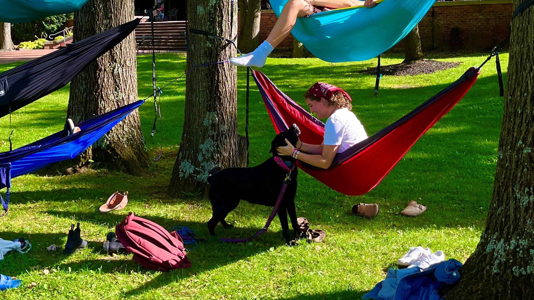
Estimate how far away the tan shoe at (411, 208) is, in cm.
467.2
